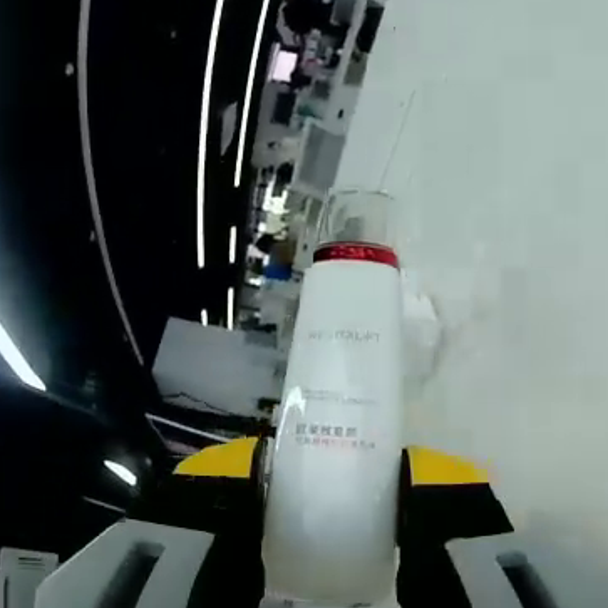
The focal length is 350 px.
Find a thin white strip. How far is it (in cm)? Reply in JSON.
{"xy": [255, 71], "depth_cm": 474.3}
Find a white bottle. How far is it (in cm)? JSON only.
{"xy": [334, 481], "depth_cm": 8.4}
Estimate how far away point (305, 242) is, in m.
2.946
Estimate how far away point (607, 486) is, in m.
0.074
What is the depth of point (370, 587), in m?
0.068
